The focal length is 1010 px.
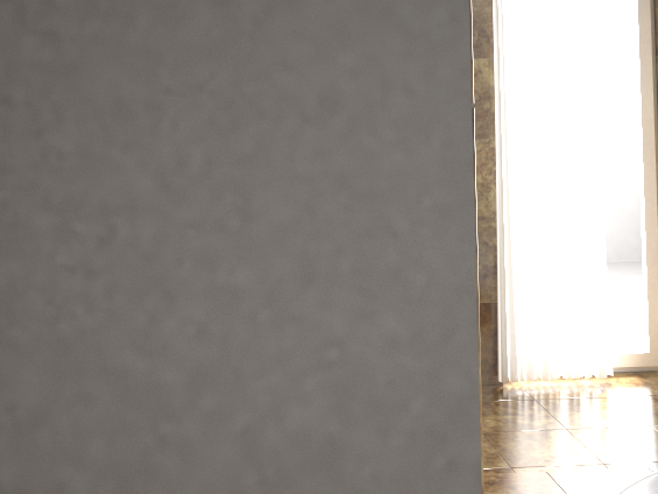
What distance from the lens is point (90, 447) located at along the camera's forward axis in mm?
602

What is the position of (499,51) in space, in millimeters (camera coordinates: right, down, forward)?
(755, -852, 4462)

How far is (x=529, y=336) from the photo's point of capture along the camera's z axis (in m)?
4.69

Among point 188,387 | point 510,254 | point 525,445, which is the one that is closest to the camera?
point 188,387

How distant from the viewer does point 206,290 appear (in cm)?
60

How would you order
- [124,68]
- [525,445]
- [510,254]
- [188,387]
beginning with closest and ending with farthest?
[124,68] < [188,387] < [525,445] < [510,254]

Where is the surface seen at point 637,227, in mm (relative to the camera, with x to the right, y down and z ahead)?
(2166, -167, 7516)

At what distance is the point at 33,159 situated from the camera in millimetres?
567

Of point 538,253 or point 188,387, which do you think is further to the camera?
point 538,253

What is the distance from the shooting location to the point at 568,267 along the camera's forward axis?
4708 millimetres

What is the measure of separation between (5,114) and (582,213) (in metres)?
4.29

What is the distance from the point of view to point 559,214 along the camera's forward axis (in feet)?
15.2

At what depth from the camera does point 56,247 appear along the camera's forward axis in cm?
58

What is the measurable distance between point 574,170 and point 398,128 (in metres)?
4.17

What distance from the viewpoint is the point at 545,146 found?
4.57 m

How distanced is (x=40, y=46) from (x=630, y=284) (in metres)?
6.60

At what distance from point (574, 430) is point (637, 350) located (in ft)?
4.32

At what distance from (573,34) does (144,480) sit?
4240mm

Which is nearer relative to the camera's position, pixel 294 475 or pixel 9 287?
pixel 9 287

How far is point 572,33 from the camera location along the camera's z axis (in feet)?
14.8

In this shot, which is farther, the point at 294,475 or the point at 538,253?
the point at 538,253

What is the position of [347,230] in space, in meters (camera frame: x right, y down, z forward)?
(0.01, -0.01, 0.60)

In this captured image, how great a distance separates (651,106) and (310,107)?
14.7 ft
